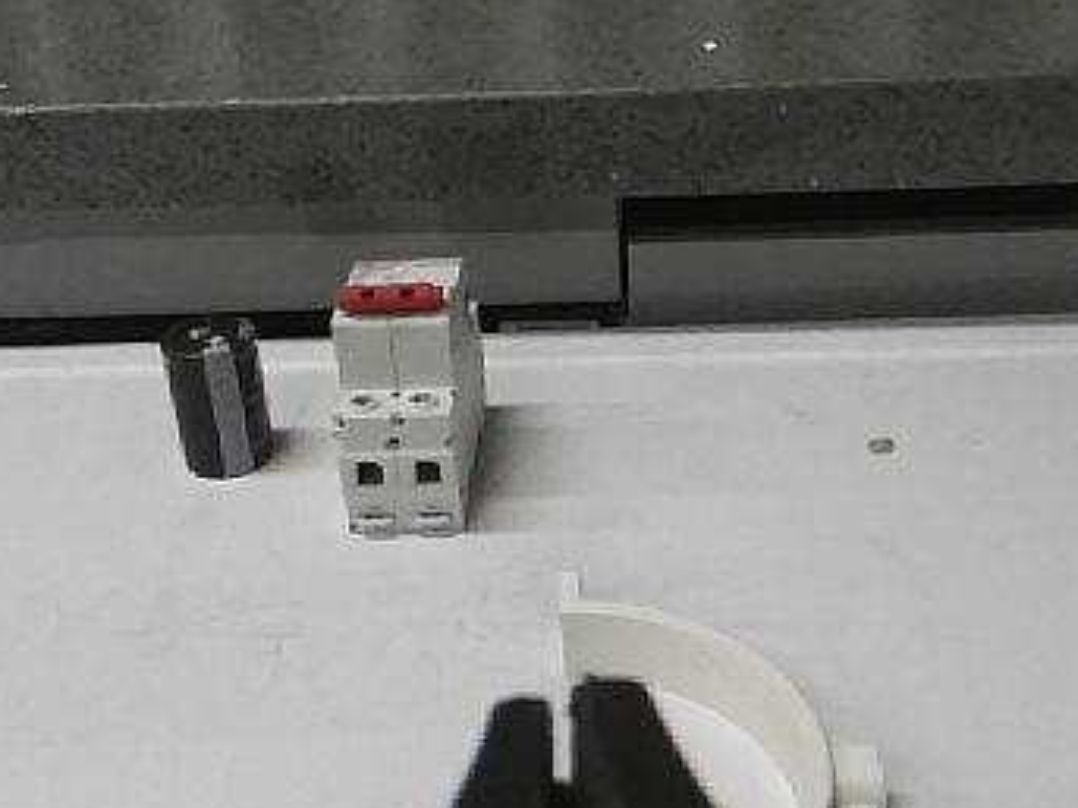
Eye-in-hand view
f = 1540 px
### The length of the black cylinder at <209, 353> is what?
About 0.051 m.

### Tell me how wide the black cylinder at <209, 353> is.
About 0.029 m.

